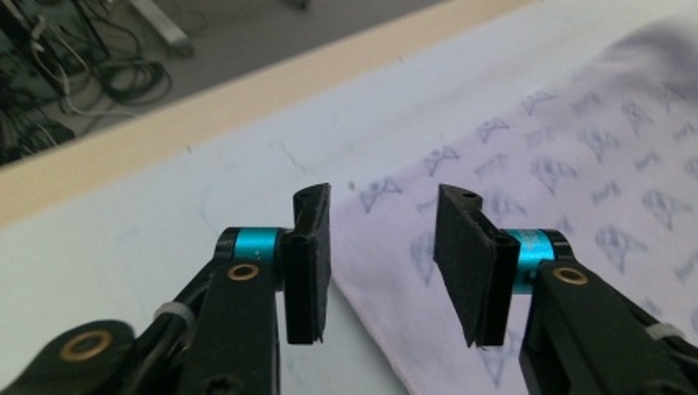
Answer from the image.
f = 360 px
Prompt: Work out which of the pink towel located at <577, 190> and pixel <127, 69> is closer to the camera.
(A) the pink towel located at <577, 190>
(B) pixel <127, 69>
Response: (A) the pink towel located at <577, 190>

Prompt: Please compute the straight-line distance between pixel <581, 101> and the pink towel located at <577, 190>.
(A) 48 millimeters
(B) 482 millimeters
(C) 103 millimeters
(D) 223 millimeters
Response: (C) 103 millimeters

Prompt: Find the distance between pixel <65, 79> and the camera.
(A) 752 millimeters
(B) 1183 millimeters
Response: (B) 1183 millimeters

Prompt: Report the depth value at pixel <581, 101>.
(A) 306 millimeters
(B) 144 millimeters
(C) 210 millimeters
Response: (A) 306 millimeters

Prompt: Seen from the camera, which is farther off, pixel <684, 171> or pixel <473, 48>?
(A) pixel <473, 48>
(B) pixel <684, 171>
Response: (A) pixel <473, 48>

